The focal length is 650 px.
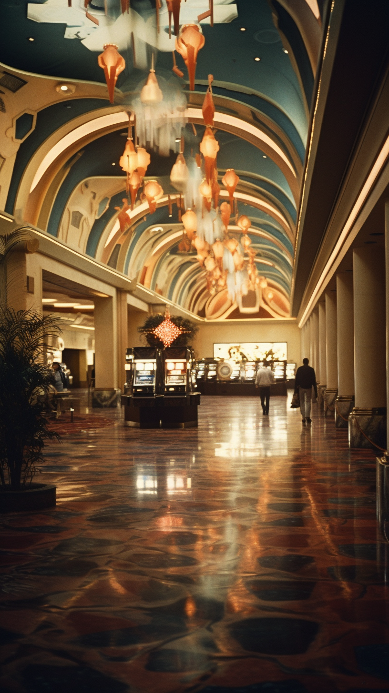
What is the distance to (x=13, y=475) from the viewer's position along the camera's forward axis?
5.45 metres

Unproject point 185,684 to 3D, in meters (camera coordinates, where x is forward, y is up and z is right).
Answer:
(2.31, -1.19, -0.03)

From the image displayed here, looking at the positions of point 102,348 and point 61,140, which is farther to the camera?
point 102,348

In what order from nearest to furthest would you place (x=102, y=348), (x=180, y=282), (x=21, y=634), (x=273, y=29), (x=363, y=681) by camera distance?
(x=363, y=681) < (x=21, y=634) < (x=273, y=29) < (x=102, y=348) < (x=180, y=282)

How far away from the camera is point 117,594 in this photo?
3.25 meters

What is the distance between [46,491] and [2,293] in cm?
676

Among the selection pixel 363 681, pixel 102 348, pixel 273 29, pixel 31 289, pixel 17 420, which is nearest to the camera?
pixel 363 681

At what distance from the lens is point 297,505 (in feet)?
17.6

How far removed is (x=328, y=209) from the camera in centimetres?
1068

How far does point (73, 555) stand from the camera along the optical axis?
396 cm

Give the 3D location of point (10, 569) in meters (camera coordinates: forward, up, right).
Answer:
(3.70, -1.26, -1.04)

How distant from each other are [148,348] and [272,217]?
344 inches

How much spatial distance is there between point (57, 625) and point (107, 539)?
1.48m

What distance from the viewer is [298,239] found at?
13.6 m

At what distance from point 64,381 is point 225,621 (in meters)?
17.7

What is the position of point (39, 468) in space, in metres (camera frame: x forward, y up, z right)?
(7.62, -1.42, -1.80)

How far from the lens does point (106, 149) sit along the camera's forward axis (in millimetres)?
14672

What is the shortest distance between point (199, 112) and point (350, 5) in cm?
861

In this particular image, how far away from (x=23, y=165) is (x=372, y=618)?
11.8 metres

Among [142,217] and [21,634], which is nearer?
[21,634]

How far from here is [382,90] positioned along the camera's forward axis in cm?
582

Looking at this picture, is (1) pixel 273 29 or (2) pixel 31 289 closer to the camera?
(1) pixel 273 29

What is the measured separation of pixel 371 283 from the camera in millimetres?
9539
